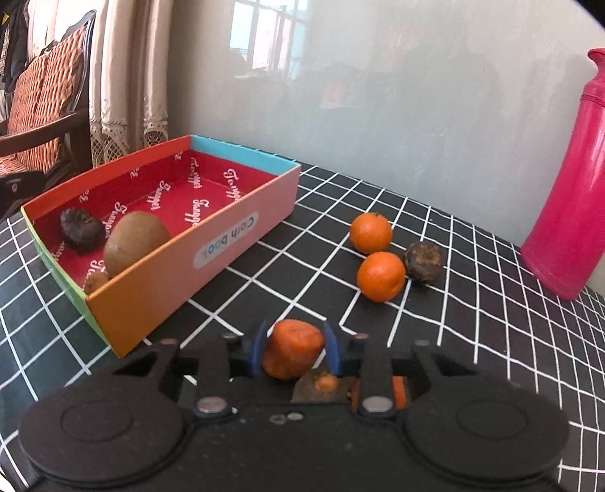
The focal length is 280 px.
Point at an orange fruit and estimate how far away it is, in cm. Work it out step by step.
Position in the image: (381, 274)
Edge pixels: (364, 295), (398, 257)
Apparent size = sqrt((398 - 364)^2 + (295 - 257)^2) = 51 px
Actual size: about 4.1 cm
Distance from the camera = focal length * actual size / apparent size = 280 * 4.1 / 51 = 22.5 cm
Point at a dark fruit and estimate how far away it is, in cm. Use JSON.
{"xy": [82, 231], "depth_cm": 20.2}
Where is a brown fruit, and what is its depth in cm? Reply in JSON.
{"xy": [139, 233], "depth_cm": 18.1}
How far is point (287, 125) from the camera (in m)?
0.484
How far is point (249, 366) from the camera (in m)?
0.093
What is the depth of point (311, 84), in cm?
42.5
